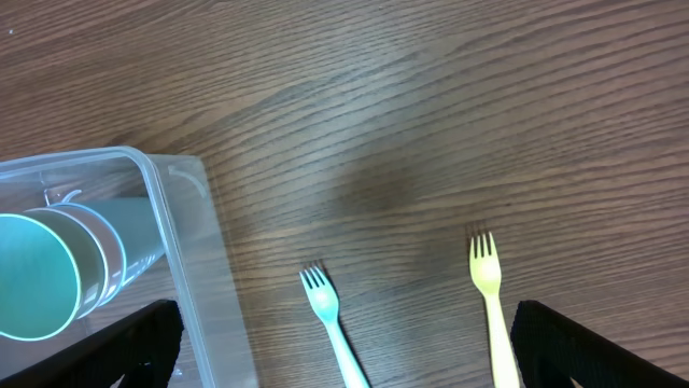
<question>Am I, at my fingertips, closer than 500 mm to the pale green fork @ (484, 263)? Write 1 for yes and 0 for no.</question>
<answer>1</answer>
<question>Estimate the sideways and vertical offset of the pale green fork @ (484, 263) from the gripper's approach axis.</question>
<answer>The sideways and vertical offset from the gripper's axis to the pale green fork @ (484, 263) is 123 mm to the right and 110 mm down.</answer>
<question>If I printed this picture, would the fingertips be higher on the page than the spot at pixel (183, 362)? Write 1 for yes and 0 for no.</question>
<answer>1.</answer>
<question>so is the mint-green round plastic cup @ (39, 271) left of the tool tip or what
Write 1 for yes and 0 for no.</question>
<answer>1</answer>
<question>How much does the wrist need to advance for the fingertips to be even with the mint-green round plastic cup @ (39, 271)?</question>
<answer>About 99 mm along the axis.</answer>
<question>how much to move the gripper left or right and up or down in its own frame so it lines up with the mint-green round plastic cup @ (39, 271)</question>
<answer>Move the gripper 185 mm to the left and 60 mm down.</answer>
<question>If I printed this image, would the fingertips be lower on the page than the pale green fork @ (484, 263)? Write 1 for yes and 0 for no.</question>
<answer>1.</answer>
